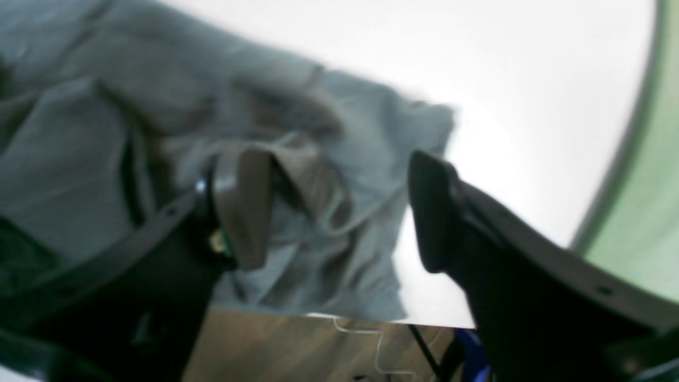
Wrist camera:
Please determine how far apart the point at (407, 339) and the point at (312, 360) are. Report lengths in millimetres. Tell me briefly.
The point at (407, 339) and the point at (312, 360) are 421 mm apart.
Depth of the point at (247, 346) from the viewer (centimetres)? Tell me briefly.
In this image, the depth of the point at (247, 346) is roughly 114.0 cm.
